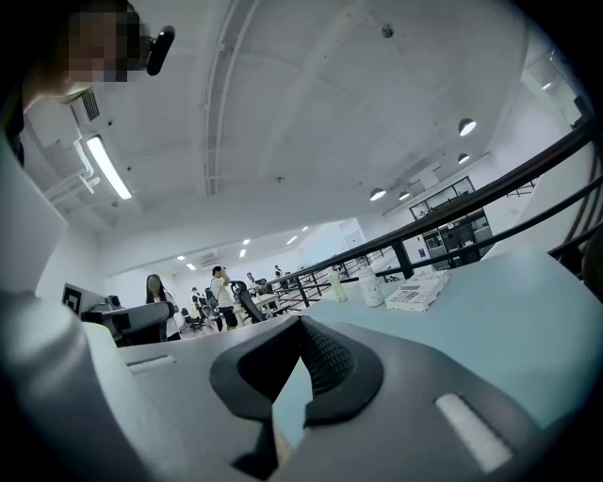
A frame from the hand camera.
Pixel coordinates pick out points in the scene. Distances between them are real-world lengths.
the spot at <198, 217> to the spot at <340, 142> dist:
12.7 ft
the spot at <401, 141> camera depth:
11.0 ft
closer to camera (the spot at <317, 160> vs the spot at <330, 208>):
the spot at <317, 160>
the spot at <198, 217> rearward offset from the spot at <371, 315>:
7.7 ft
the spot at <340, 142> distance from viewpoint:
10.1 ft
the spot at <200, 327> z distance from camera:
16.5 ft
